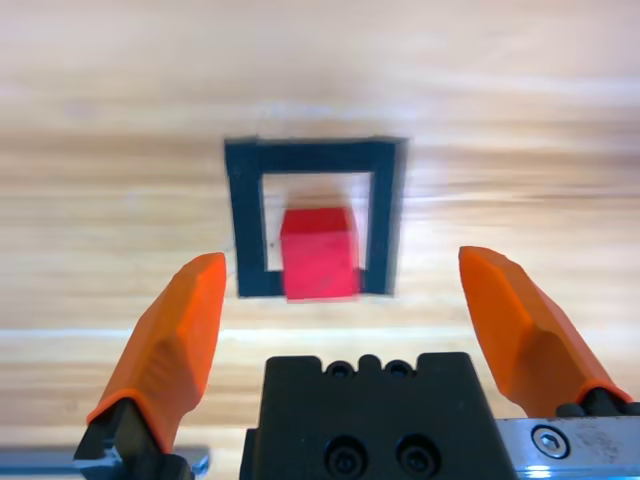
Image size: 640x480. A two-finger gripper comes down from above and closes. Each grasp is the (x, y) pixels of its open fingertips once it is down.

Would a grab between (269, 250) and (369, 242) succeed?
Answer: Yes

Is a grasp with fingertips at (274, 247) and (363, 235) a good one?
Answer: Yes

